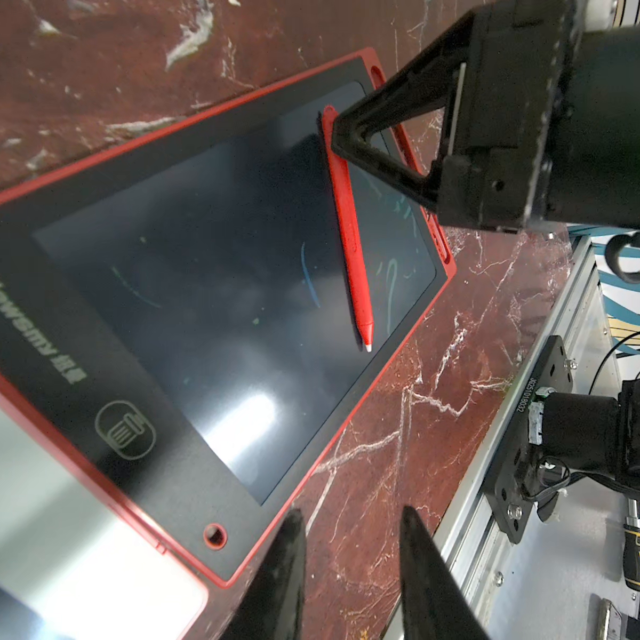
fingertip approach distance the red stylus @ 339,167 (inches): 5.3
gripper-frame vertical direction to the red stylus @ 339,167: up
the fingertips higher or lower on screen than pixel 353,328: lower
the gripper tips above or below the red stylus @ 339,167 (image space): below
